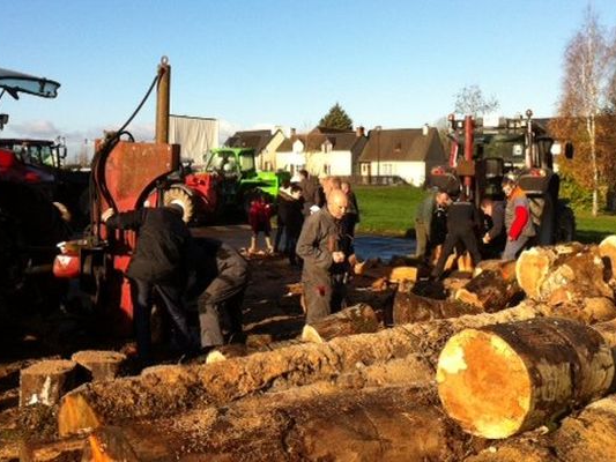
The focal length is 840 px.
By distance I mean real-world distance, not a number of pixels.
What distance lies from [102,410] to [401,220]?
23.8m

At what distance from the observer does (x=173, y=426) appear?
363cm

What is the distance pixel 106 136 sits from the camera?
25.6 feet

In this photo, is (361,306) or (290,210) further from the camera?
(290,210)

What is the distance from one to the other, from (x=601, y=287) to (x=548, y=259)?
84cm

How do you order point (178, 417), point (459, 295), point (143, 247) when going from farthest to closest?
point (459, 295) → point (143, 247) → point (178, 417)

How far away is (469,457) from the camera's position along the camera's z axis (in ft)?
13.3

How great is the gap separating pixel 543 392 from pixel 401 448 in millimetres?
732

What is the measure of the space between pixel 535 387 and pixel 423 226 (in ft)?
31.5

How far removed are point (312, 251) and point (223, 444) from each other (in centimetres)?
404

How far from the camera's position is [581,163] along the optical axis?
4138 cm

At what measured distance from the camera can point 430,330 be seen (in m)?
6.27

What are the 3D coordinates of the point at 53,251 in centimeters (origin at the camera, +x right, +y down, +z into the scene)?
(-238, 19, 780)

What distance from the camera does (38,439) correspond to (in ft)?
13.3

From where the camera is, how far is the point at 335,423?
153 inches

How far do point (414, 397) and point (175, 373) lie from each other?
1.36 metres

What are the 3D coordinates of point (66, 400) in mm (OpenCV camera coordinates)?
(-1254, 879, 4324)

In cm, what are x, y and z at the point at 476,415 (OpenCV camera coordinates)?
(82, 89, 408)

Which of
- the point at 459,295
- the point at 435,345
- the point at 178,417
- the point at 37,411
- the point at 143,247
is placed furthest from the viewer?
the point at 459,295

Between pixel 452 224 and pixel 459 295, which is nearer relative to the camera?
pixel 459 295

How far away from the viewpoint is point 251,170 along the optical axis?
87.6 feet

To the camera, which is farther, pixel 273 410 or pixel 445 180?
pixel 445 180

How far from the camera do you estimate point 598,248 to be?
8540 mm
